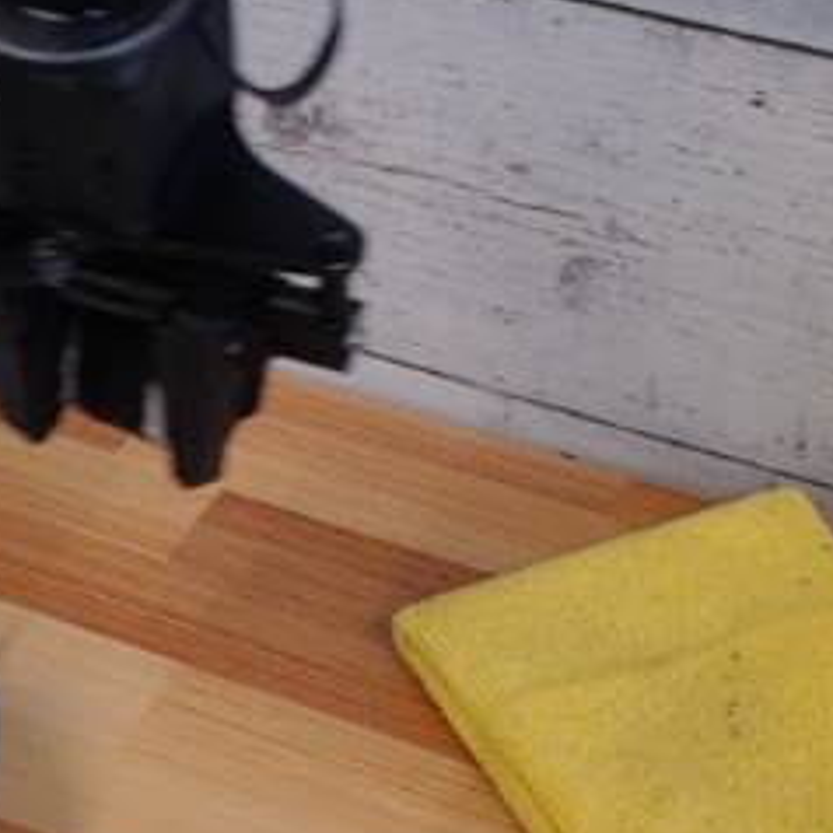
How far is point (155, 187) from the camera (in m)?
0.38
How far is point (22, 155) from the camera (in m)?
0.38
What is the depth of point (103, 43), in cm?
34.9
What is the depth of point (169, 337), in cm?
40.1
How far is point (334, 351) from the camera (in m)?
0.40
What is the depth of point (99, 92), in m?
0.36
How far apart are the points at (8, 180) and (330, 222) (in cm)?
5.9
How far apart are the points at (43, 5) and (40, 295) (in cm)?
8.5
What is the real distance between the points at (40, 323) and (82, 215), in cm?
4.8
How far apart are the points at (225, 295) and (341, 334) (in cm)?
2.3
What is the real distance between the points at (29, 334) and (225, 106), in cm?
6.1
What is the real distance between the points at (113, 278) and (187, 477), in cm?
4.7
